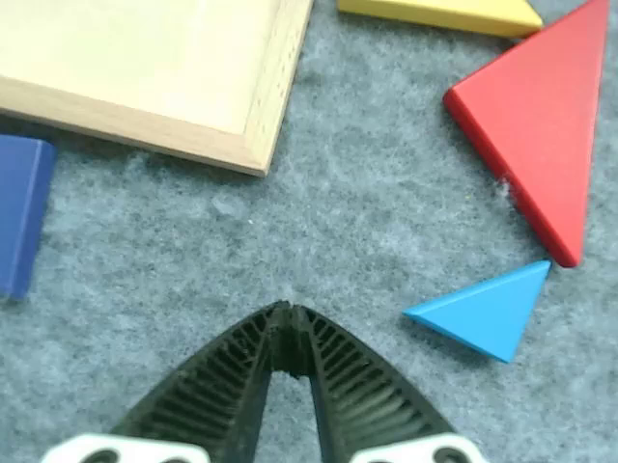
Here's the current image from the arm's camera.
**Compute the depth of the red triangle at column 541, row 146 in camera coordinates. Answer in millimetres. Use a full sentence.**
The distance between the lens and the red triangle at column 541, row 146 is 138 millimeters.

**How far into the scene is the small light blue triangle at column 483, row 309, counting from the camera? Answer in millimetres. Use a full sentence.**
The camera is separated from the small light blue triangle at column 483, row 309 by 128 millimeters.

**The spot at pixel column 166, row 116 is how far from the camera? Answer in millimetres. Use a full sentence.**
From the lens, the spot at pixel column 166, row 116 is about 136 millimeters away.

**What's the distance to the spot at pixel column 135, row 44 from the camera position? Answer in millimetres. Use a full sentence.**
Looking through the camera, the spot at pixel column 135, row 44 is about 139 millimeters away.

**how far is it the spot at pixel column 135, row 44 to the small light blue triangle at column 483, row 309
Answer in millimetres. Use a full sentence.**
The segment joining the spot at pixel column 135, row 44 and the small light blue triangle at column 483, row 309 has a length of 135 millimeters.

